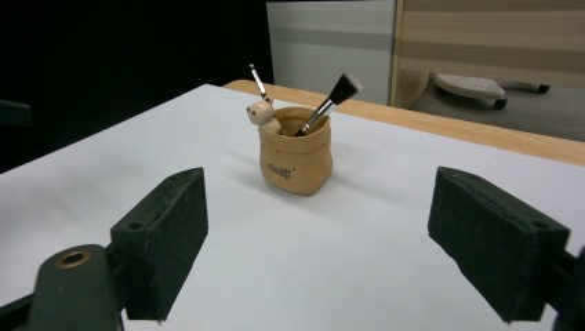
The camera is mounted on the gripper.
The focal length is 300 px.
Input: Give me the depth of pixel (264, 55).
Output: Roughly 151.4 cm
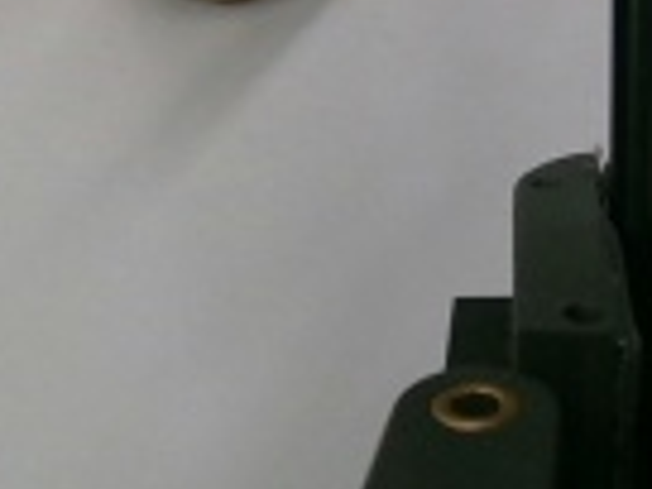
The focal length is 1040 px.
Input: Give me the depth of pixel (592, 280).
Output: Roughly 8.0 cm
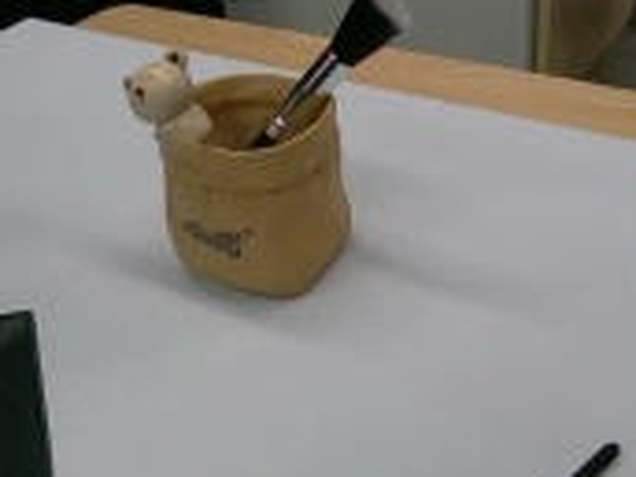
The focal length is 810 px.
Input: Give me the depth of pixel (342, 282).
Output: Roughly 36.7 cm
